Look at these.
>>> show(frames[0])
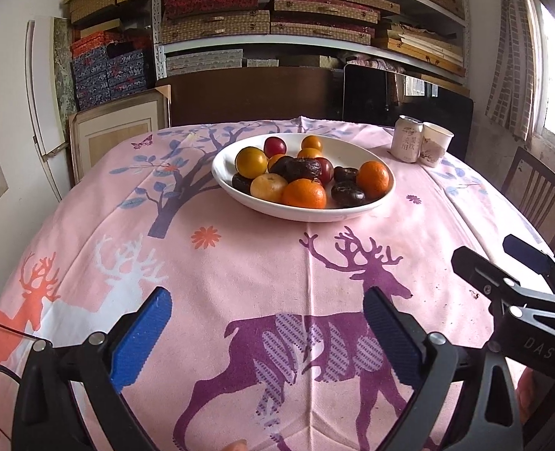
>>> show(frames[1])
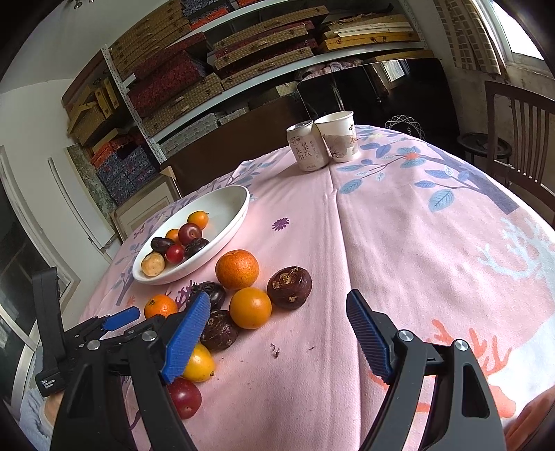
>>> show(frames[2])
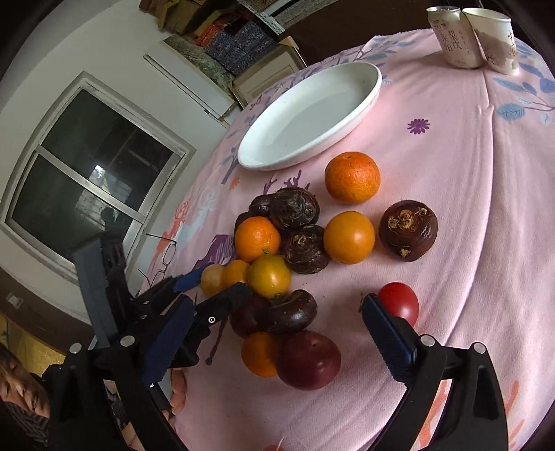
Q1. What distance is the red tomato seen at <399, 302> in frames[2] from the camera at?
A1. 9.6 centimetres.

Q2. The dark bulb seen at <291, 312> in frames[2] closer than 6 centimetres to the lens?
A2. No.

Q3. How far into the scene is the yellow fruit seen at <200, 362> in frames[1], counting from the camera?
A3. 14.5 centimetres.

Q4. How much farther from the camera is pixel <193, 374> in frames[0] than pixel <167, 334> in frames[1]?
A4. 6.1 centimetres.

